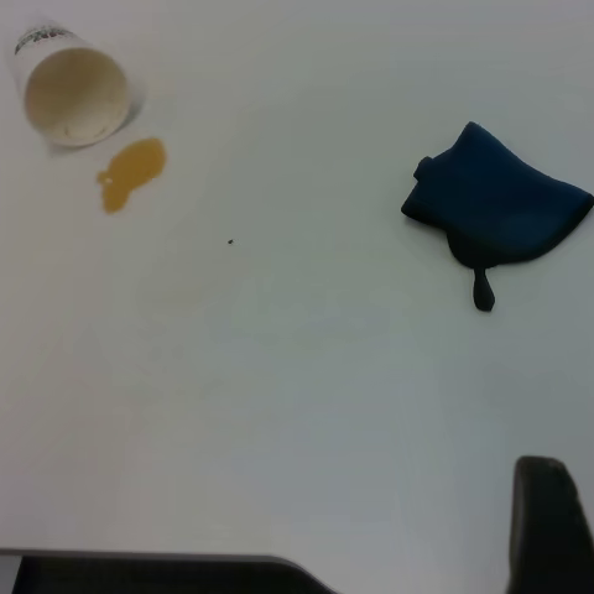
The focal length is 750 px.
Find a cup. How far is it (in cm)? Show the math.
Position in the image: (72, 89)
Edges: (39, 132), (92, 47)
Size in pixels = √((92 − 39)² + (132 − 47)²) = 100 px
Physical size ≈ 8.3 cm
Distance from the camera = focal length × physical size ÷ size in pixels = 750 × 8.3 ÷ 100 = 62.3 cm
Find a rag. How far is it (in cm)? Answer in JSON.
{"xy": [496, 208], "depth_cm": 58.3}
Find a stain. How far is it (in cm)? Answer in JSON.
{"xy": [131, 173], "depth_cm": 64.3}
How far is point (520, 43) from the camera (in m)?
0.697
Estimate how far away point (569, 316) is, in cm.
54.3
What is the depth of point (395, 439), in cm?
50.1
